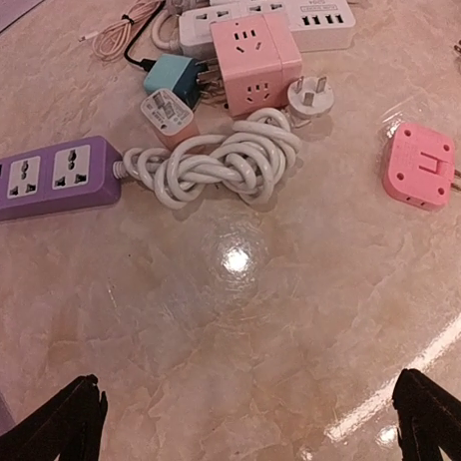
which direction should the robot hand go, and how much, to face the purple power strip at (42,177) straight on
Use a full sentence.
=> Move 16.2 cm to the left and 0.9 cm up to align with the purple power strip at (42,177).
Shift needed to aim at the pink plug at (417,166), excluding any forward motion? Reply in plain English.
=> 13.5 cm to the right and 1.7 cm up in the gripper's own frame.
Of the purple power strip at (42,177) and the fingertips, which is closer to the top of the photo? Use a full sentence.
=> The purple power strip at (42,177) is closer to the top edge than the fingertips.
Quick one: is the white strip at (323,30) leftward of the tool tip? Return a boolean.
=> False
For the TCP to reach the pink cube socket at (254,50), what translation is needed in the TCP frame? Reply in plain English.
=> Estimate: 0.9 cm to the right, 9.5 cm up and 20.1 cm forward.
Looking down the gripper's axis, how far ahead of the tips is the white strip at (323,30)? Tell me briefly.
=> About 25.7 cm, forward only.
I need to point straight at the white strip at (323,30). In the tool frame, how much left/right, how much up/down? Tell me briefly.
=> Go 7.1 cm to the right and 11.8 cm up.
